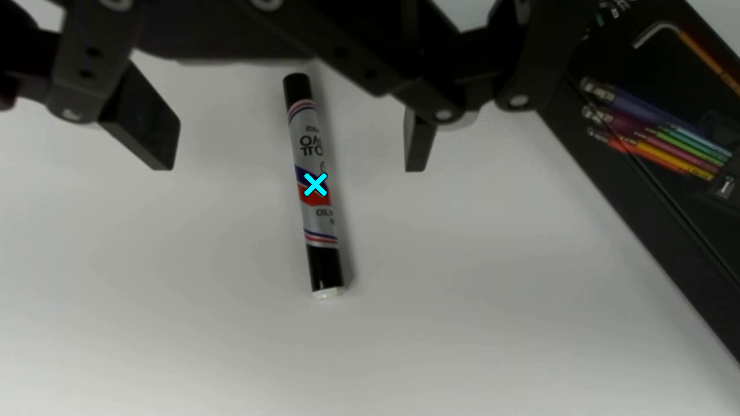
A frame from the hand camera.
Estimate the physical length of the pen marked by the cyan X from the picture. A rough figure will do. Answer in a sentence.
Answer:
The longest visible dimension of the pen marked by the cyan X is 0.12 m.
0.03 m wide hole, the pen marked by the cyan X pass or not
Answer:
yes
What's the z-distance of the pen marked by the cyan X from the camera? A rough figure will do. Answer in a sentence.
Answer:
From the lens, the pen marked by the cyan X is about 0.21 m away.
